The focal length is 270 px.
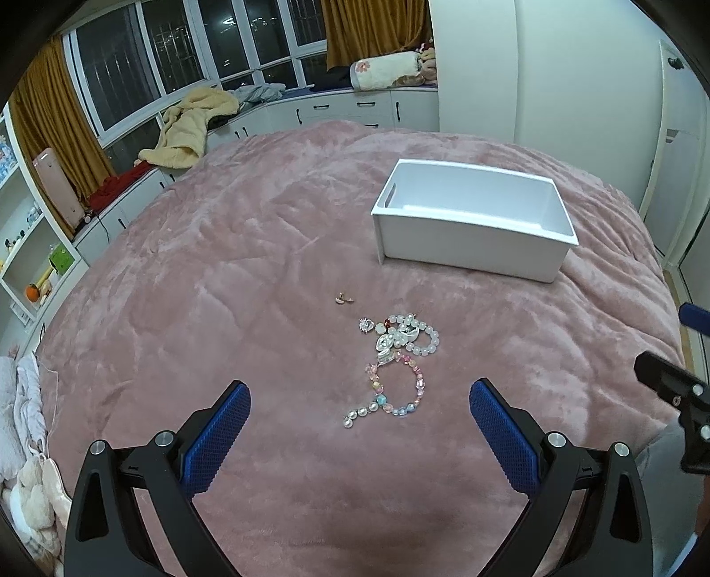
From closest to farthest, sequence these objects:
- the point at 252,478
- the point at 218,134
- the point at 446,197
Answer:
the point at 252,478, the point at 446,197, the point at 218,134

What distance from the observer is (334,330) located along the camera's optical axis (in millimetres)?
365

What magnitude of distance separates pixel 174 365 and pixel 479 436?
1.422 feet

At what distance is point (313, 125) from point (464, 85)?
0.766m

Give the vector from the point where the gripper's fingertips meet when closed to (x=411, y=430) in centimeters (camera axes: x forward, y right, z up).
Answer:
(14.6, 6.0, -10.3)

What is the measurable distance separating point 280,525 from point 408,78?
1891 mm

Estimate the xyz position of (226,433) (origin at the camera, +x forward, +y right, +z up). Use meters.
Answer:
(0.084, -0.049, -0.047)

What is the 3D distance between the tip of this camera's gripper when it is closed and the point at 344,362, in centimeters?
21.1

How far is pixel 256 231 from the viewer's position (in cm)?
49.5

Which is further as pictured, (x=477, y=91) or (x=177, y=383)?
(x=477, y=91)

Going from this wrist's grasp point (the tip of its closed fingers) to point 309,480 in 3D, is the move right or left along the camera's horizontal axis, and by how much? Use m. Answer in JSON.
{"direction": "left", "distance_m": 0.054}

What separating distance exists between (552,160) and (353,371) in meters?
0.806

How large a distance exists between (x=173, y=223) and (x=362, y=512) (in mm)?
866

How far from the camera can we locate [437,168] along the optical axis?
1.400ft

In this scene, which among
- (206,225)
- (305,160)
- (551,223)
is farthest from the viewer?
(305,160)

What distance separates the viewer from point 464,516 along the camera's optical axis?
0.200 meters

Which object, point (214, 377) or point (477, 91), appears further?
point (477, 91)

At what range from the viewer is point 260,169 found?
2.028 feet

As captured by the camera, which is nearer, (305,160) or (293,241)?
(293,241)

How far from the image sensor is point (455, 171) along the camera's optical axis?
0.418m

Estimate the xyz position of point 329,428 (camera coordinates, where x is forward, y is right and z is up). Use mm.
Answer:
(293, -33, -142)

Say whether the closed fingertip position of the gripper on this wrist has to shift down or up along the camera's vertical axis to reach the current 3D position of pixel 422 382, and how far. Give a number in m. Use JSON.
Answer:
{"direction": "down", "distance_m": 0.055}

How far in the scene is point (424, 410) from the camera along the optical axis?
0.286 m

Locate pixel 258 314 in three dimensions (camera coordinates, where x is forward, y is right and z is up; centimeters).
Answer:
(39.0, -14.9, -1.4)

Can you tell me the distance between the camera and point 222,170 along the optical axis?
82.7 cm

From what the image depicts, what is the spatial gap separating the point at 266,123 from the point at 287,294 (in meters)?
2.107

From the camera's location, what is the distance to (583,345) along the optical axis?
0.272 m
